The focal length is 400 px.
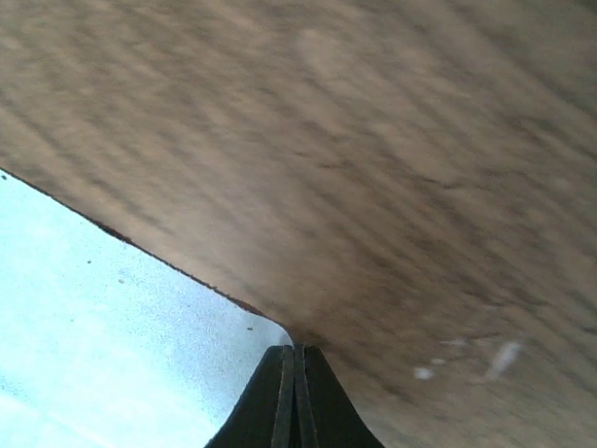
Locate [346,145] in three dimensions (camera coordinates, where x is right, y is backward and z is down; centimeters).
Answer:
(1.1, -8.9, -1.7)

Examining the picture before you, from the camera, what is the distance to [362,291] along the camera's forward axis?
0.094m

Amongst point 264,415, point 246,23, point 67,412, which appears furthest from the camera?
point 67,412

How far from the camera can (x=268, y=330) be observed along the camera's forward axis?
3.82 inches

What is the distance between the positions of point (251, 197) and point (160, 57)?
0.038 m

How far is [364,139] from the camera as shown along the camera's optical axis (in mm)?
88

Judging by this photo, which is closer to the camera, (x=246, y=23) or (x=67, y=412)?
(x=246, y=23)

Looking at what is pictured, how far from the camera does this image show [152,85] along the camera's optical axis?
0.090 m

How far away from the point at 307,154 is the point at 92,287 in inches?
2.47

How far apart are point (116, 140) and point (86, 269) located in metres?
0.033

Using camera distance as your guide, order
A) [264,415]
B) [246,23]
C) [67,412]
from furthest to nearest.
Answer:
[67,412] → [246,23] → [264,415]

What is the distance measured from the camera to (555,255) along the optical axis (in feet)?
0.291

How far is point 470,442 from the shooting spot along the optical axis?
97 millimetres

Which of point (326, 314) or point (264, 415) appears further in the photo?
point (326, 314)

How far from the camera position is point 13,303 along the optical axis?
0.101m

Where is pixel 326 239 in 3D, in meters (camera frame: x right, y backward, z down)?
(0.006, -0.093, 0.004)

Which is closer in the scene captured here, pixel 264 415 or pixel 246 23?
pixel 264 415

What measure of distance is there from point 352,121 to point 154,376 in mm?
80

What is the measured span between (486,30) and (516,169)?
0.030 m

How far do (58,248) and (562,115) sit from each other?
0.119m

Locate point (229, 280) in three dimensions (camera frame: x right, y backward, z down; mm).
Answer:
(-17, -96, 14)

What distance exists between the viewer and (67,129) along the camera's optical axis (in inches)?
3.69

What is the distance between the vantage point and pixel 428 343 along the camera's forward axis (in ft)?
0.309
